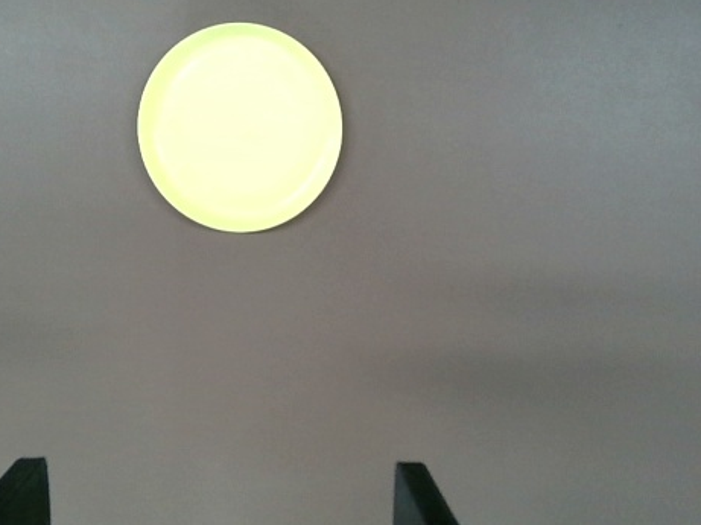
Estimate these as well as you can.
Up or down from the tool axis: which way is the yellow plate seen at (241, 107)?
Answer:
up
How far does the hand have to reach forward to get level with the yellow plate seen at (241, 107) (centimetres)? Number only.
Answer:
39.9
